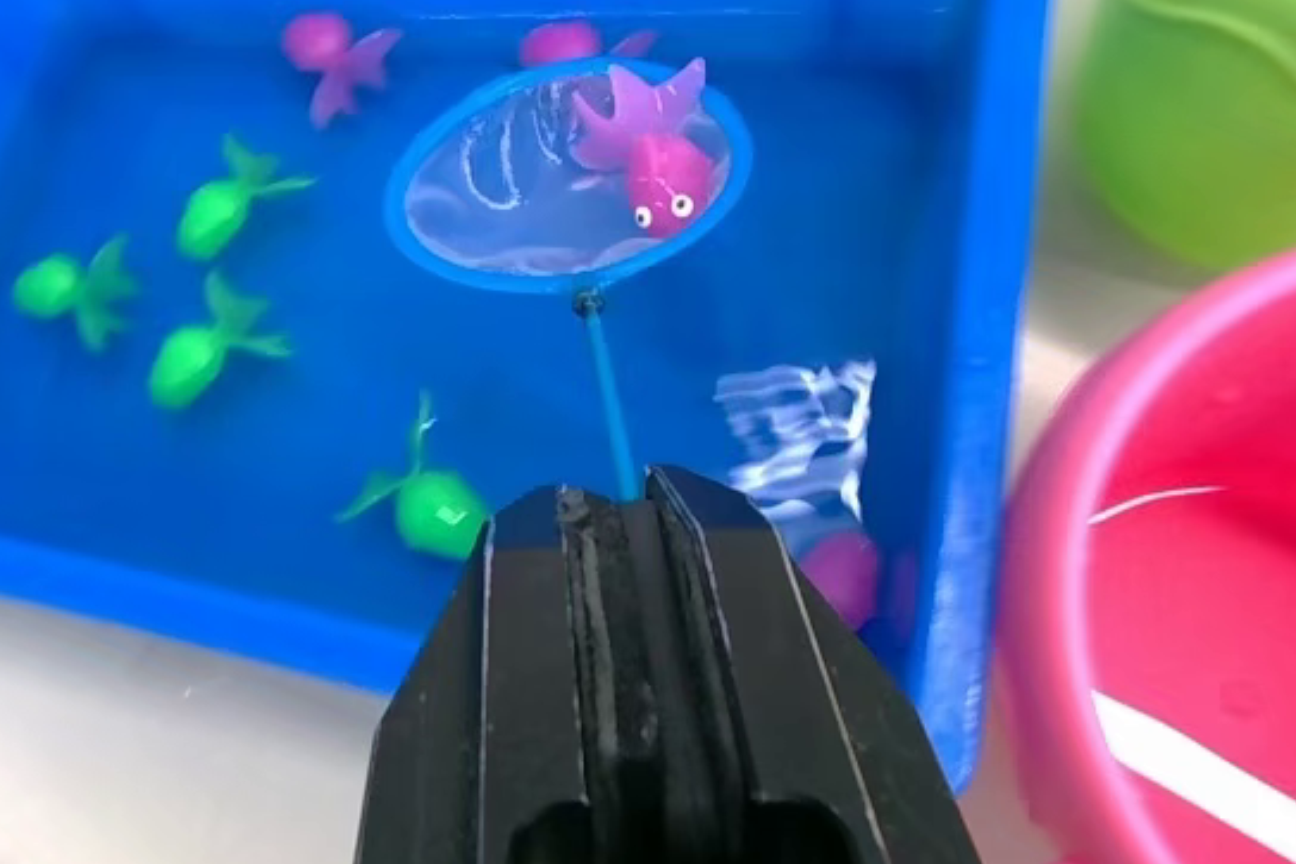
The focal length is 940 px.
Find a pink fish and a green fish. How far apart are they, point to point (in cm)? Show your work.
Pink fish: pixel (670, 172), depth ≈ 19.3 cm
Green fish: pixel (215, 217), depth ≈ 25.1 cm
Offset in the image plane ≈ 11.7 cm
Depth offset = 25.1 − 19.3 = 5.8 cm
Distance = √(offset in the image plane² + depth offset²) = √(11.7² + 5.8²) = 13.1 cm
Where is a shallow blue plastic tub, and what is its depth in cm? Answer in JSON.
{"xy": [39, 58], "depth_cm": 28.5}
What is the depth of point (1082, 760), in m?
0.11
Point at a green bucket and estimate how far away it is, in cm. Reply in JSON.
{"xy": [1204, 110], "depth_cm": 17.2}
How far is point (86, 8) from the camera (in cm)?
28.9
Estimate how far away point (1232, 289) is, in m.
0.13
